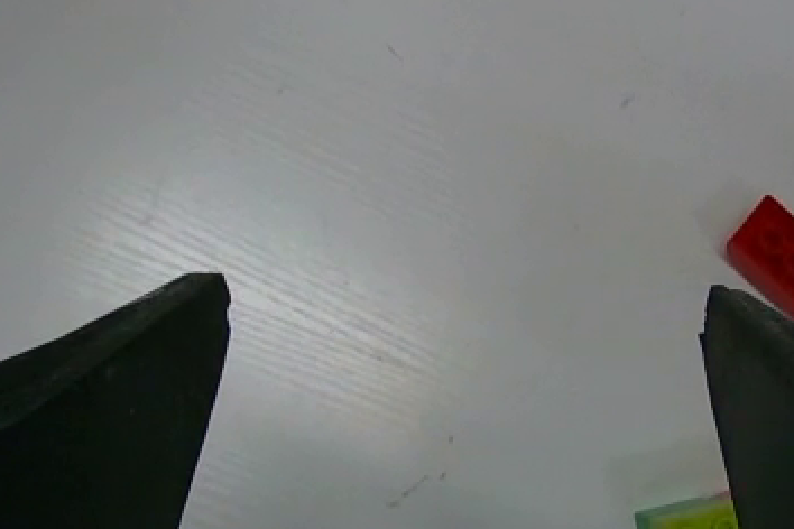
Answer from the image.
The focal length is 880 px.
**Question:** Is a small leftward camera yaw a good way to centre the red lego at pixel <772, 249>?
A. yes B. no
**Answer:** B

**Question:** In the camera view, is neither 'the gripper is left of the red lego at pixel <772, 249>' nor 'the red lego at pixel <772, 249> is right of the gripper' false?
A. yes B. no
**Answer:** A

